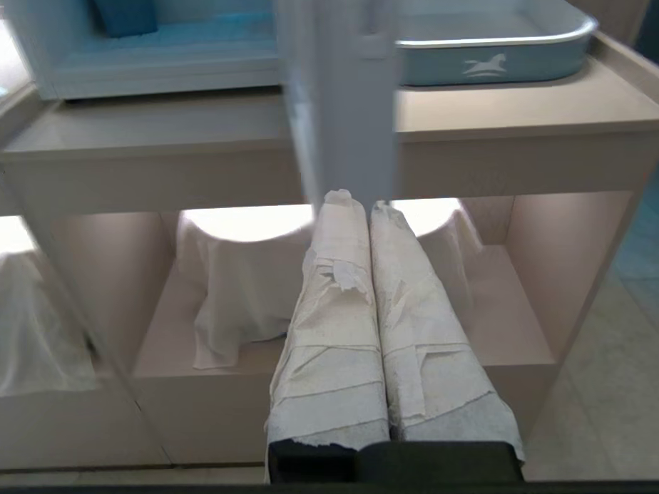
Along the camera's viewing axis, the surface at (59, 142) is 56.4 cm out.
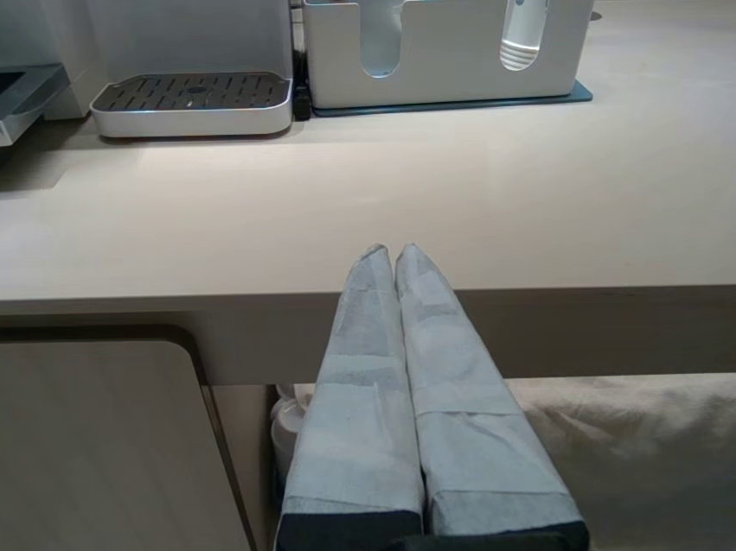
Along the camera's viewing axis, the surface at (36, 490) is 50.7 cm out.
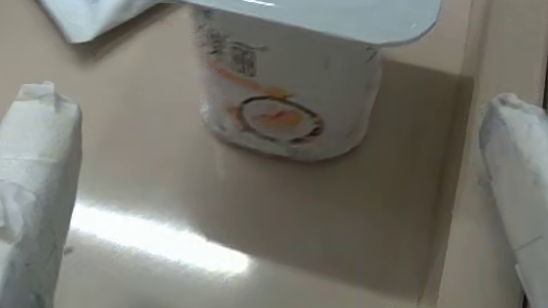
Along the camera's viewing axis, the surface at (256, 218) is 16.2 cm out.
